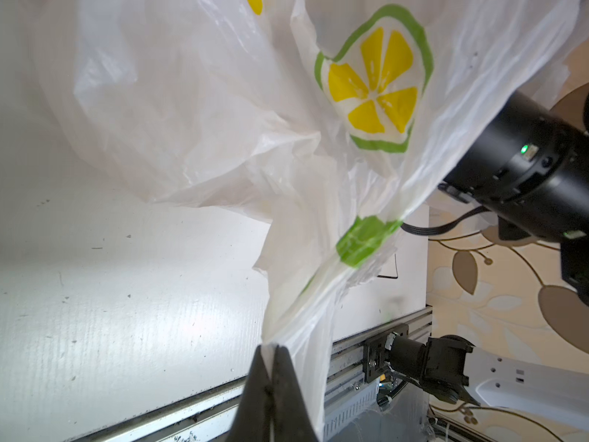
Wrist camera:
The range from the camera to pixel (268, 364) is 8.0 cm.
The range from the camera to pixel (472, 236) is 72.3 cm.
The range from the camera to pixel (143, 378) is 19.1 cm.
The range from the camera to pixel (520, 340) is 64.4 cm.
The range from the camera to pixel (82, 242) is 16.1 cm.
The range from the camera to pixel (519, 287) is 65.3 cm.
